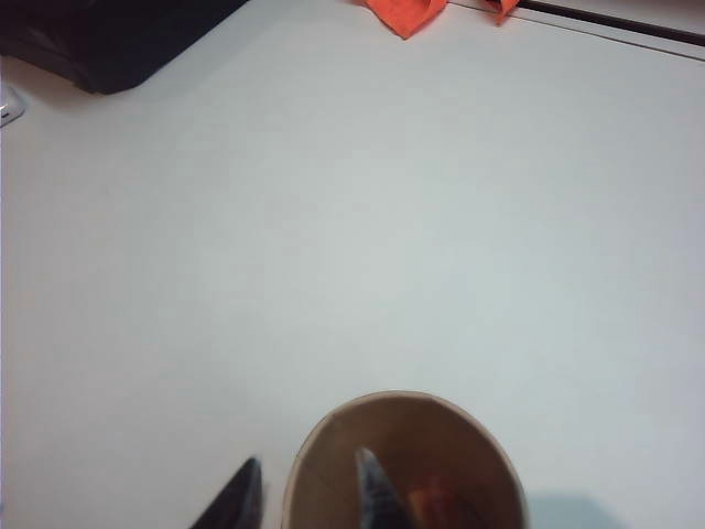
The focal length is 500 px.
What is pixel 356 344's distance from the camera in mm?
297

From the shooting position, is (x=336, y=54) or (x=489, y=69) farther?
(x=336, y=54)

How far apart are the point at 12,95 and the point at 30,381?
0.396 meters

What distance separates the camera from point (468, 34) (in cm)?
46.0

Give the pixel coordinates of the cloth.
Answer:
(401, 10)

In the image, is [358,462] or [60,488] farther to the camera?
[60,488]

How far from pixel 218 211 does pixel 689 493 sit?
341mm

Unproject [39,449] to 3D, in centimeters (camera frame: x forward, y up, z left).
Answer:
(30.4, -11.3, 19.4)

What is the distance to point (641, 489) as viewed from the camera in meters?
0.221

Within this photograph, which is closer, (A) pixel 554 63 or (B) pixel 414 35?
(A) pixel 554 63

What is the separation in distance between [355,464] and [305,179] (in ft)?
0.810

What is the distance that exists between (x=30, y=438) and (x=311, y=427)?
0.595ft

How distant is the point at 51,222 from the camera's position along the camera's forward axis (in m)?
0.436

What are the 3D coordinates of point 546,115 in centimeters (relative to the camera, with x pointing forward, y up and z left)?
(37.4, 11.0, -14.0)

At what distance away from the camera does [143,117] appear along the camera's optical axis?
50.6cm

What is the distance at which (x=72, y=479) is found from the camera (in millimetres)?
287

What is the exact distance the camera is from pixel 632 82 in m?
0.374

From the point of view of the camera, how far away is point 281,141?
0.431 meters
